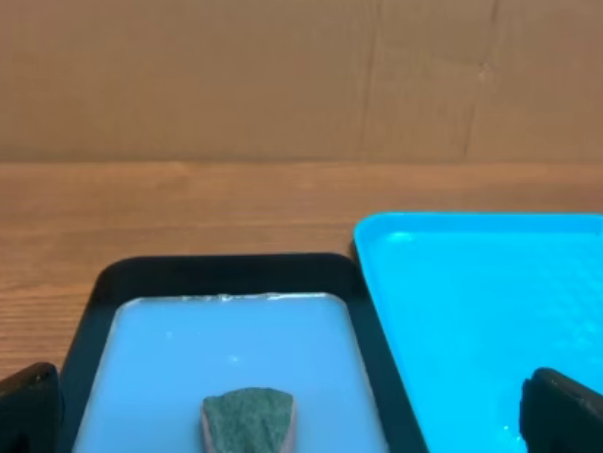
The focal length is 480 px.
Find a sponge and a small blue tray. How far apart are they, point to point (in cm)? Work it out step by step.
Sponge: pixel (248, 417), depth ≈ 25.5 cm
Small blue tray: pixel (514, 294), depth ≈ 39.2 cm
Gap in the image plane ≈ 21.2 cm
Depth gap = 39.2 - 25.5 = 13.7 cm
Total distance = √(gap in the image plane² + depth gap²) = √(21.2² + 13.7²) = 25.2 cm
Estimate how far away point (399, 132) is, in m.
0.627
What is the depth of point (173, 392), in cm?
29.1
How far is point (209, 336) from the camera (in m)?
0.333
